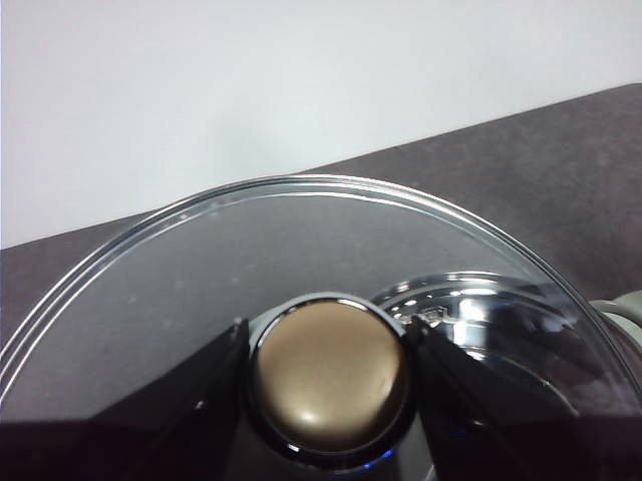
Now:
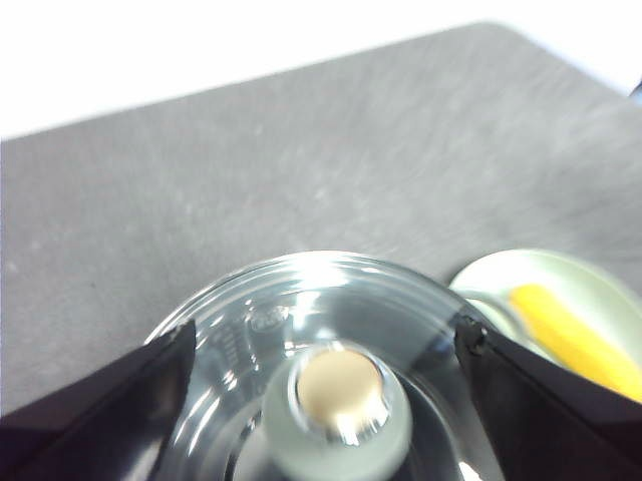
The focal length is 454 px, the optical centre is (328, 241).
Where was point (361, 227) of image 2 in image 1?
hidden
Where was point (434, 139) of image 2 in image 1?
[581, 190]
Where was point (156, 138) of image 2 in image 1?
hidden
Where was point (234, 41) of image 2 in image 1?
[397, 115]
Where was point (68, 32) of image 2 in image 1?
[280, 116]
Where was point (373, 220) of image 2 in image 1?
hidden
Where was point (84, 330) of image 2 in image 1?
hidden
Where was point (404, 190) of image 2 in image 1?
[550, 234]
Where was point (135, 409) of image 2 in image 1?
on the gripper
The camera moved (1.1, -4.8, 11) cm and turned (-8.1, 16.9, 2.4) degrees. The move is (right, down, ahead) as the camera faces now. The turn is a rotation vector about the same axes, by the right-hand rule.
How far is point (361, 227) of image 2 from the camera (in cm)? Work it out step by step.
Same point in image 1: hidden, so can't triangulate
Depth ≈ 52.9 cm
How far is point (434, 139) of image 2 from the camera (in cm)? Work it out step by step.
Same point in image 1: (581, 190)
Lens distortion: small
Without the rotation = (581, 190) rotated by (8.1, -16.9, -2.4) degrees = (427, 125)
Parallax in y = 125 - 139 = -14 px
Pixels from centre = 125 - 241 = -116 px
Depth = (focal length * move down - pixels from centre * move ahead) / parallax = (454 * (-4.8) - (-116) * 11) / (-14) = (-2179.2 - (-1276)) / (-14) = -903.2 / (-14) = 64.5 cm
